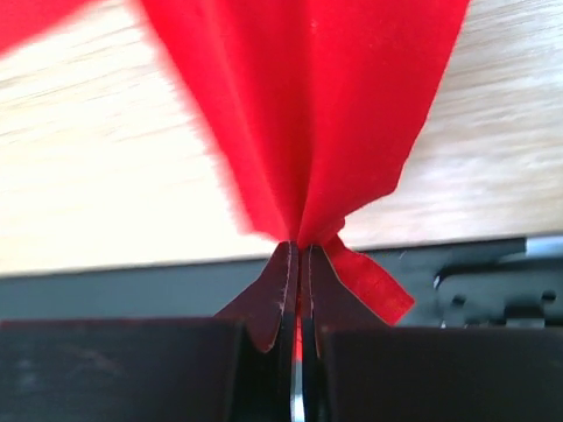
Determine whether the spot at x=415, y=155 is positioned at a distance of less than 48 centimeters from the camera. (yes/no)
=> Yes.
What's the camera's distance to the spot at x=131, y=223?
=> Approx. 28.6 centimeters.
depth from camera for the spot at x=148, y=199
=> Approx. 27.2 centimeters.
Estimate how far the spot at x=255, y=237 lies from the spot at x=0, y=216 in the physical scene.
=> Approx. 19.3 centimeters.
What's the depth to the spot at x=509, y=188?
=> Approx. 19.6 centimeters.
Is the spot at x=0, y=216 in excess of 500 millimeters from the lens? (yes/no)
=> No.
